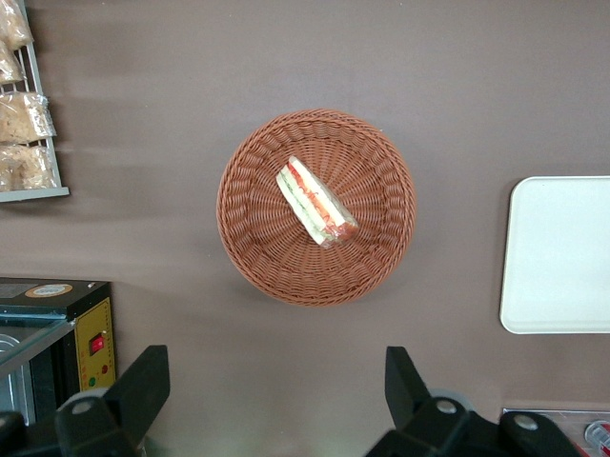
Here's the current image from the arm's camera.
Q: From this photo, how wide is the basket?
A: 0.291 m.
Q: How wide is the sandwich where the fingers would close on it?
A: 0.055 m.
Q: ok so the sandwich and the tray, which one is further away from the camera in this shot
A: The tray.
